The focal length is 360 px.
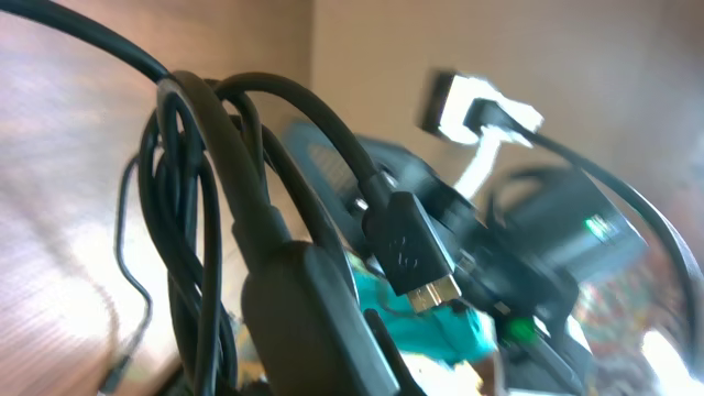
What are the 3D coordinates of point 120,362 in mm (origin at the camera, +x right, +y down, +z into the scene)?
(-256, 180, 389)

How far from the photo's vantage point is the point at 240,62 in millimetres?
520

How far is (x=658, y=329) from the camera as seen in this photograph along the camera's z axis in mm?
2145

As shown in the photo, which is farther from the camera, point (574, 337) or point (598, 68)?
point (598, 68)

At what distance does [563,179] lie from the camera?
23.0cm

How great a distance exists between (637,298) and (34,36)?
2.786m

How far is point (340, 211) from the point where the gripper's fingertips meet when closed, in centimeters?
11.2

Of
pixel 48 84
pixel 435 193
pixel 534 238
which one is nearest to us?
pixel 435 193

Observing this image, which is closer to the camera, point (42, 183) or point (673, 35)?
point (42, 183)

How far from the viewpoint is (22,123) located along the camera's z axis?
0.845ft

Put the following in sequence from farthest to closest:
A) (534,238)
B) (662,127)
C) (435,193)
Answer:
(662,127) → (534,238) → (435,193)

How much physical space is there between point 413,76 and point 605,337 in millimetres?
2386

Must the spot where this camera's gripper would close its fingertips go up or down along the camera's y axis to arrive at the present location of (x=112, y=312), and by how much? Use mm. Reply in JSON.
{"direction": "down", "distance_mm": 85}

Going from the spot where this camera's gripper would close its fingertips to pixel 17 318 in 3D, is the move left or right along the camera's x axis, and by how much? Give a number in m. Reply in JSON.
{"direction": "left", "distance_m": 0.262}

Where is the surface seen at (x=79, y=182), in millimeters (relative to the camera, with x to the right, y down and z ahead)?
(-238, -15, 308)

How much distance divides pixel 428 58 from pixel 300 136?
2.048ft

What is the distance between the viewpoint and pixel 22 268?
0.274 metres

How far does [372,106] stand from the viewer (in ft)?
2.634

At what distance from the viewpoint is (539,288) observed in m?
0.252

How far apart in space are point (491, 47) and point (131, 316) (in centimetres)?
74.9

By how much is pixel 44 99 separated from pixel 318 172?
0.233 meters

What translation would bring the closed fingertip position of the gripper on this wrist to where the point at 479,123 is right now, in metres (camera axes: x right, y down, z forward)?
(0.076, -0.078, 0.116)

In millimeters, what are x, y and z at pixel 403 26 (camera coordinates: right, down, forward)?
(104, -354, 731)

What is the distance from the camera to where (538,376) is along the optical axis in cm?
25.6

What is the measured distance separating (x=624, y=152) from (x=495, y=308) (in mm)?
669

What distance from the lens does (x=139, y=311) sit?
40.4 cm
